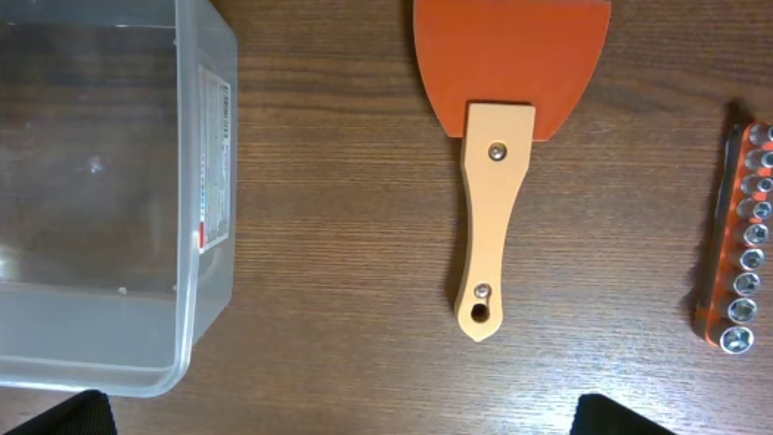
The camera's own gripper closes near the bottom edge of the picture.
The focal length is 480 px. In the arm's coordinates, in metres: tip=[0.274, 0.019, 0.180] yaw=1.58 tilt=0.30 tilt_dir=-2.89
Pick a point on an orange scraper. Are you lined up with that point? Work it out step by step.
Orange scraper: at (508, 50)
Where the gripper would land: (364, 255)
Gap right in the image ≈ 0.073 m
Gap up in the image ≈ 0.111 m
Image right, in the arm's axes = (cos(yaw), sin(yaw)) = (cos(1.58), sin(1.58)) = (-0.009, 1.000)
Image up, in the arm's axes = (-sin(yaw), cos(yaw)) = (-1.000, -0.009)
Move = gap right * image right + gap up * image up = 0.073 * (-0.009, 1.000) + 0.111 * (-1.000, -0.009) = (-0.112, 0.072) m
Target = tip + move = (0.274, 0.019) + (-0.112, 0.072) = (0.162, 0.091) m
Distance to move = sqrt((-0.112)^2 + 0.072^2) = 0.133 m
Lined up (within 0.02 m)? 0.133 >= 0.02, so no
